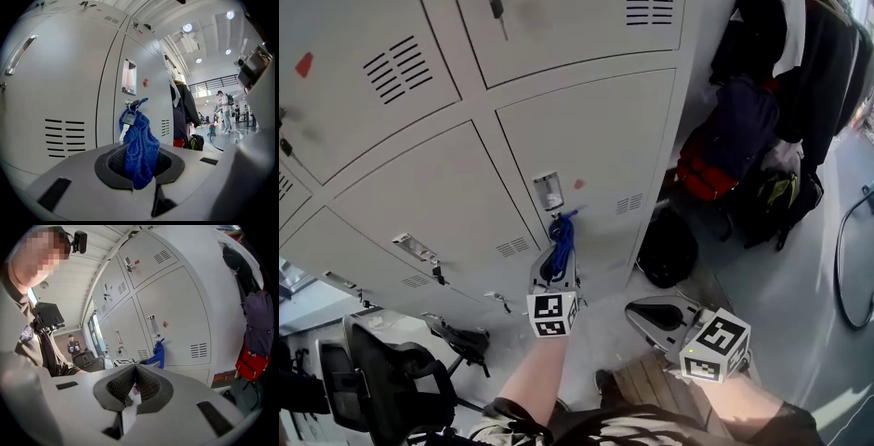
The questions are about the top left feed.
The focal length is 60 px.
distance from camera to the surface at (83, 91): 8.6 cm.
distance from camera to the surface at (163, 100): 25.3 cm.
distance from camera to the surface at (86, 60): 8.8 cm.
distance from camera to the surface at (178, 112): 64.0 cm.
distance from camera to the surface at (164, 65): 33.1 cm.
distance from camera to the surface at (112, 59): 12.5 cm.
